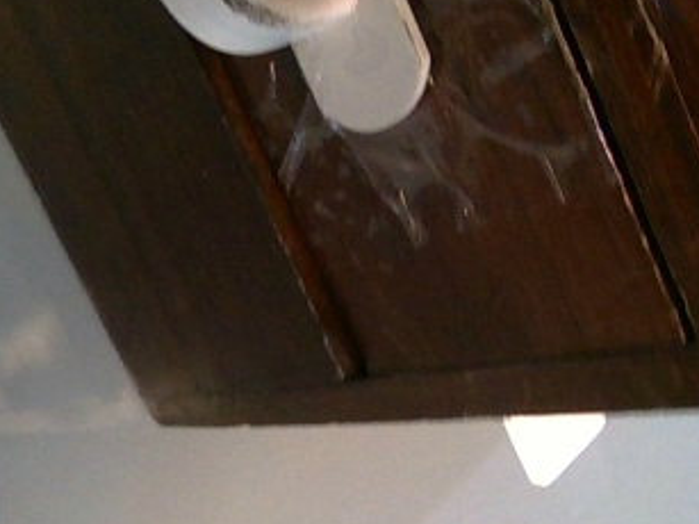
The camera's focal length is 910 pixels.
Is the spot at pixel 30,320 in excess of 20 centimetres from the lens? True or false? true
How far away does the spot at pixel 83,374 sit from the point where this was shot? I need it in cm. Looks like 29.4 centimetres.
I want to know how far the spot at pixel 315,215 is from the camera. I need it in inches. That's 7.8 inches.
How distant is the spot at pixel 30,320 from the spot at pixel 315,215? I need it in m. Roughly 0.132 metres.
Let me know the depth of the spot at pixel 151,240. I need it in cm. It's roughly 24.6 centimetres from the lens.
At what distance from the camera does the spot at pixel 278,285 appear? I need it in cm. It's 21.2 centimetres away.
